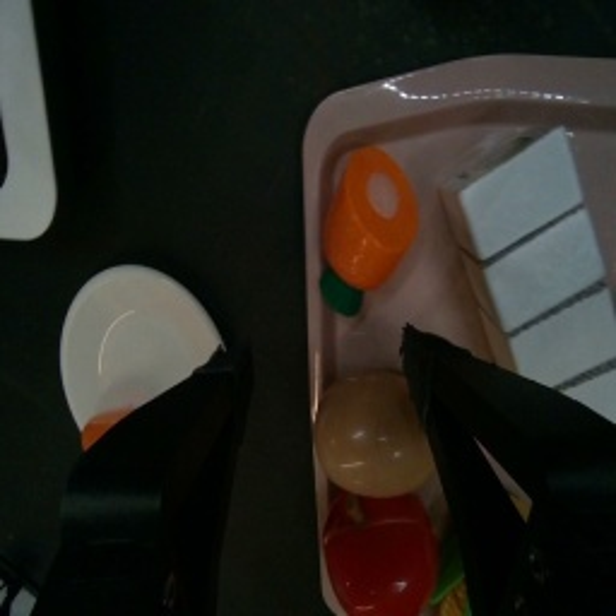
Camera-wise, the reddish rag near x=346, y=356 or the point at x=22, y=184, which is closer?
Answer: The camera can't see the reddish rag from here.
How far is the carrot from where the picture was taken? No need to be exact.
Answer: 145mm
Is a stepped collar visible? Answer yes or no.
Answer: no
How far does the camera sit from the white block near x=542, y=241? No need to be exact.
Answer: 136mm
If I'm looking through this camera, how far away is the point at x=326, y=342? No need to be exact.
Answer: 183mm
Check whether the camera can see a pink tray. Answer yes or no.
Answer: yes
